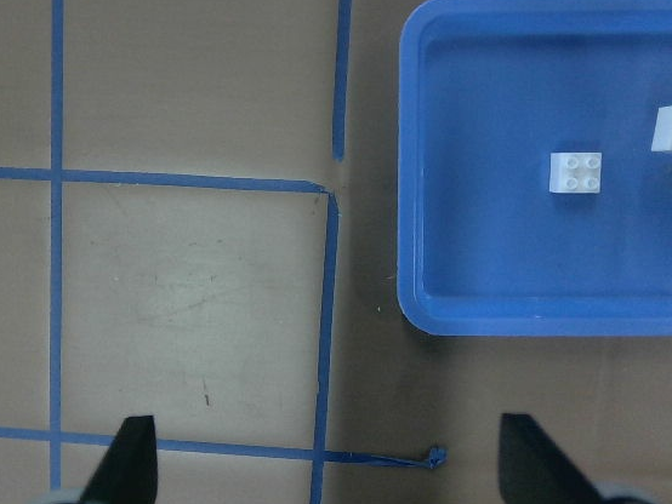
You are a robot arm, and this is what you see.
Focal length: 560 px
Left of the end effector or right of it, where's the loose block? Answer in a sentence.
Relative to my fingers, the loose block is on my right.
is the tray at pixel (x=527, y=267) more right than the gripper fingers
Yes or no?
Yes
Can you tell how far the tray is from the camera? [cm] Answer in a sentence.
The picture puts the tray at a depth of 47.5 centimeters.
How far away does the loose block sit from the point where this was shot? [cm] Answer in a sentence.
The loose block appears at a camera distance of 44.5 centimeters.
What is the up/down distance the TCP must travel in the tool frame to align with the loose block? [cm] Answer in a sentence.
The up/down move of the end effector in its own frame that lines it up with the loose block is 6.2 centimeters up.
